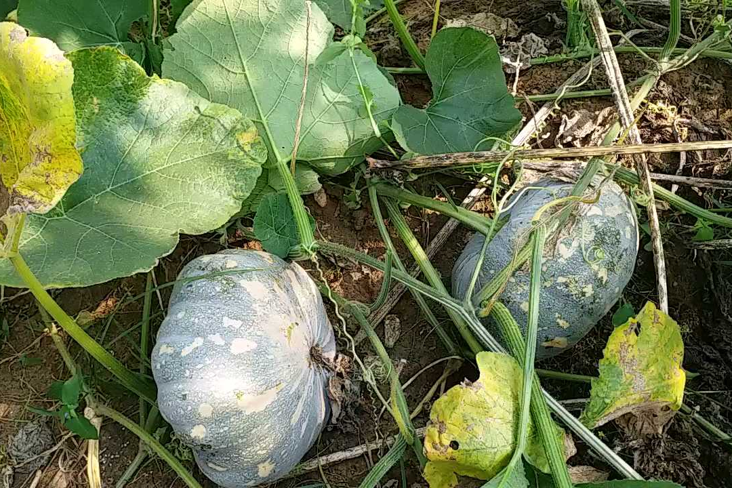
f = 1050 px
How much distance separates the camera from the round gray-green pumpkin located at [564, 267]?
1027 millimeters

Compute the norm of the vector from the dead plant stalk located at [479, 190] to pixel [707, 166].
265 millimeters

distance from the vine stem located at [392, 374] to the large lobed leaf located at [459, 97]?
299 millimeters

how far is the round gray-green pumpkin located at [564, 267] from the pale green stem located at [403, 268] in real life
173 millimeters

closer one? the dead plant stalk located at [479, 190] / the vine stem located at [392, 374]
the vine stem

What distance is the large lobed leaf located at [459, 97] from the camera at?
1104 millimeters

